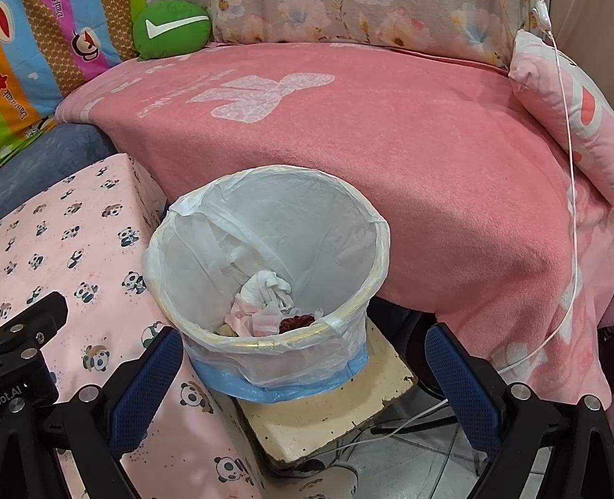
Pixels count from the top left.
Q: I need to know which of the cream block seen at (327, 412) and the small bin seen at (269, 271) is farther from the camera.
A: the small bin
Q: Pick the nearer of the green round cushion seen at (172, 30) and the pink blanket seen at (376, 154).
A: the pink blanket
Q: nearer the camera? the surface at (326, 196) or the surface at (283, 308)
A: the surface at (326, 196)
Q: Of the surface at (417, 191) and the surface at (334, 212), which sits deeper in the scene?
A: the surface at (334, 212)
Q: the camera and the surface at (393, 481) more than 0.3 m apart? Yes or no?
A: yes
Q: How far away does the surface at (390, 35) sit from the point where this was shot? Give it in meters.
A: 0.718 m
